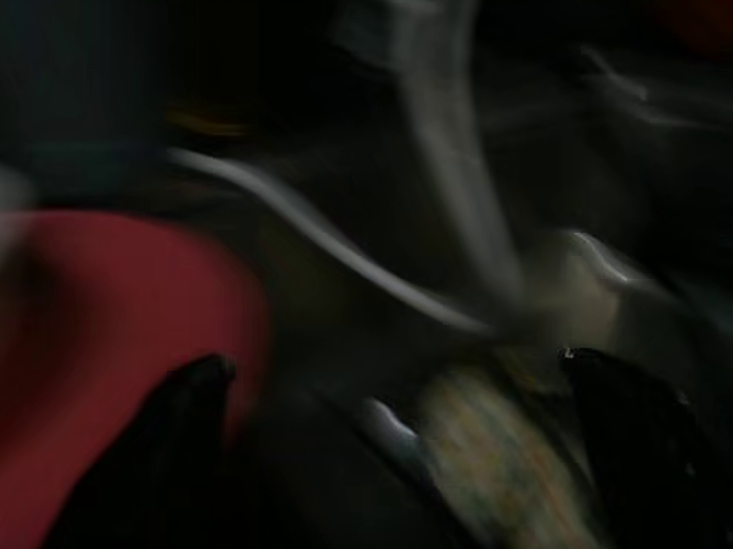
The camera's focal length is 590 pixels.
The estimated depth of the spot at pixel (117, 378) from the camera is 197 mm.
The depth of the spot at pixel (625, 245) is 573 mm.
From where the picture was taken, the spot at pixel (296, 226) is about 411 mm away.
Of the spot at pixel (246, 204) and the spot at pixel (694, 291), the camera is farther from the spot at pixel (694, 291).
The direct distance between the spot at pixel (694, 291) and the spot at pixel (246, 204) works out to 421 mm.
